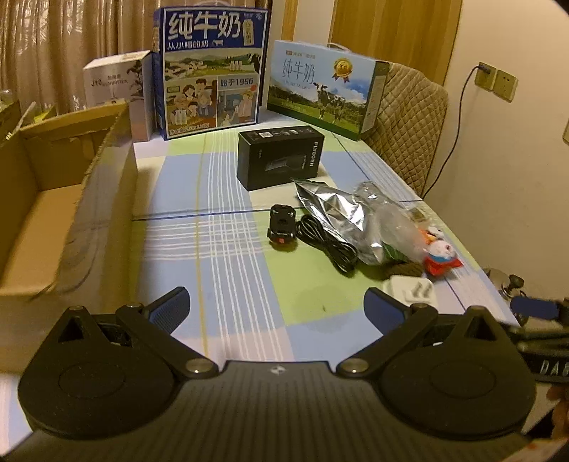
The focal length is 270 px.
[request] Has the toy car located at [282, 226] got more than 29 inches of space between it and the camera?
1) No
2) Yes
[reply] 1
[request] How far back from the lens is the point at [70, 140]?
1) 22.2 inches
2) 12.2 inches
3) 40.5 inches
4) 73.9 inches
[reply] 2
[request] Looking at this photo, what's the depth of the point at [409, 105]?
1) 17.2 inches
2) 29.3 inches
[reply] 2
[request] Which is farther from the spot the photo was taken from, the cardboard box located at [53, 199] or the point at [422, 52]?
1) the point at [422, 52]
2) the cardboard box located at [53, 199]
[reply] 1
